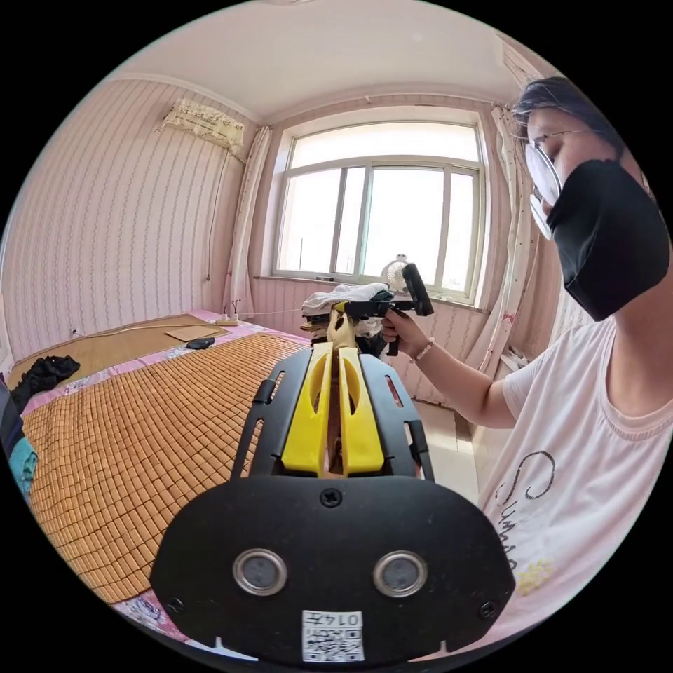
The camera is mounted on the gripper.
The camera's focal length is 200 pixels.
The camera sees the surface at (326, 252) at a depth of 6.7 ft.
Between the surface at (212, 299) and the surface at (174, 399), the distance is 6.5 ft.
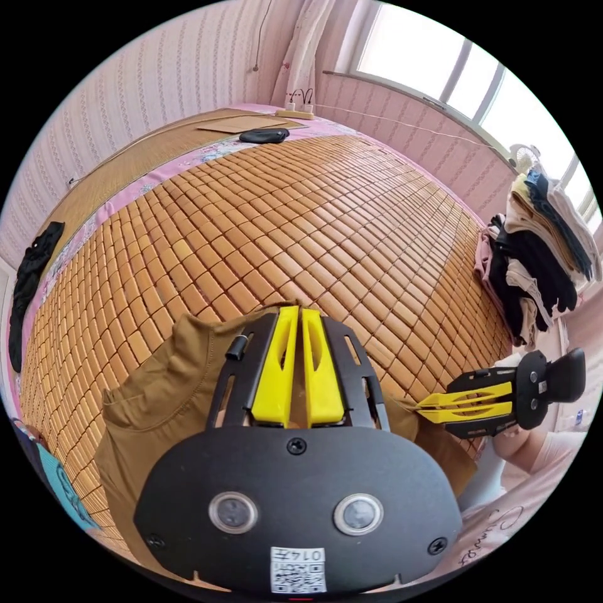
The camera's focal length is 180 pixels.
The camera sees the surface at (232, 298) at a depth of 0.7 ft.
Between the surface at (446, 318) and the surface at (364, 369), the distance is 0.9 ft.
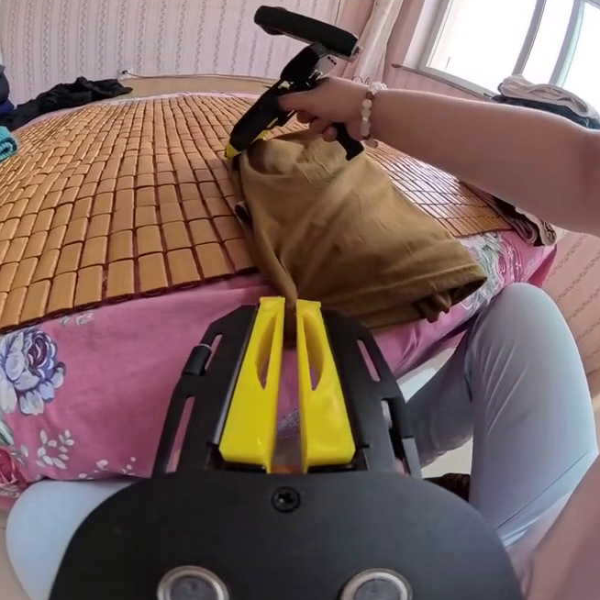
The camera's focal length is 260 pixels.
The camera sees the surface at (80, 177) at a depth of 0.9 ft.
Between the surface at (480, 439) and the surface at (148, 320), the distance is 1.5 ft.
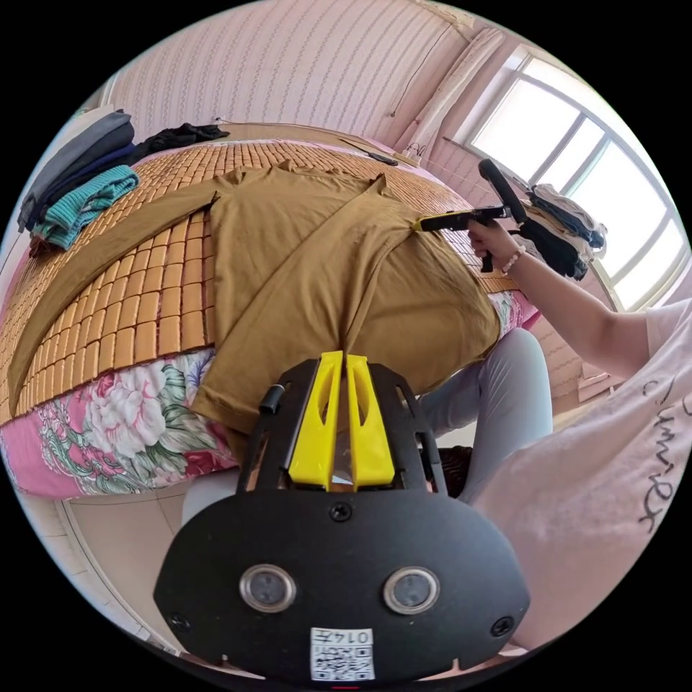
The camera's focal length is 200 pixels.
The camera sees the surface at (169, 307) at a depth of 0.5 ft.
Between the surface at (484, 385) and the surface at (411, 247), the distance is 1.3 ft.
